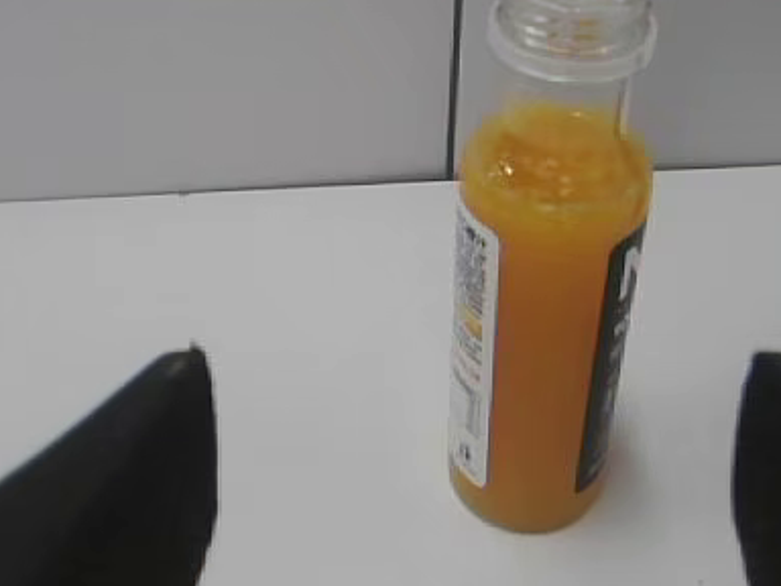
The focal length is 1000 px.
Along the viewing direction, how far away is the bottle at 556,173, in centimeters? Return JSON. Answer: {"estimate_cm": 24.6}
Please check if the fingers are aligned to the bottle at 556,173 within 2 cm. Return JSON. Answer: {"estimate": false}
